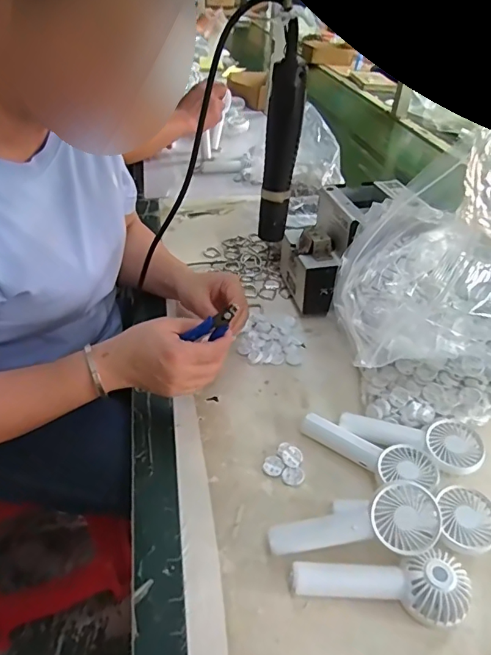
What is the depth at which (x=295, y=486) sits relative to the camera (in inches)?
18.64

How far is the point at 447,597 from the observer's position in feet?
1.222

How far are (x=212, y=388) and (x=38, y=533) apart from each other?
0.847 meters

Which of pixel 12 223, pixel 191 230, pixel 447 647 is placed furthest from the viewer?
pixel 191 230

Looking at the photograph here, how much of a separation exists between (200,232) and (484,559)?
0.670 m

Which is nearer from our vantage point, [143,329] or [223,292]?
[143,329]

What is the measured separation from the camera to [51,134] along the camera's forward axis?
53.7 centimetres

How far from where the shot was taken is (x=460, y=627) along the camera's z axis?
377 mm

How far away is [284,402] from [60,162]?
381mm

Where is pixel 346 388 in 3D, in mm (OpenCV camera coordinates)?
(122, 74, 574)

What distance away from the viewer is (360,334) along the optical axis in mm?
490

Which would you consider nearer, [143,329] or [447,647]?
[447,647]

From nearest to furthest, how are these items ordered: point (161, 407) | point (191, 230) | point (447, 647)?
1. point (447, 647)
2. point (161, 407)
3. point (191, 230)

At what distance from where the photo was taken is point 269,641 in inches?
14.52

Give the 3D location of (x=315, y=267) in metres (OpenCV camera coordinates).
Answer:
(0.094, -0.080, 0.642)

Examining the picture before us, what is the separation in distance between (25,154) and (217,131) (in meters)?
0.778

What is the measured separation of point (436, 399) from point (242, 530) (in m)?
0.247

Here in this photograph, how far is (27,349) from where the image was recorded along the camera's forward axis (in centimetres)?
58.8

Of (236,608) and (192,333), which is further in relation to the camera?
(192,333)

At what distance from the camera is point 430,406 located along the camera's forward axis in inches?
20.26

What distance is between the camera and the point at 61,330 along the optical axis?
0.598 metres

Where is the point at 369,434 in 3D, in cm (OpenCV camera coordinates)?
(13.1, 11.3, 50.0)

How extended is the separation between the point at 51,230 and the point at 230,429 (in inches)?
11.67
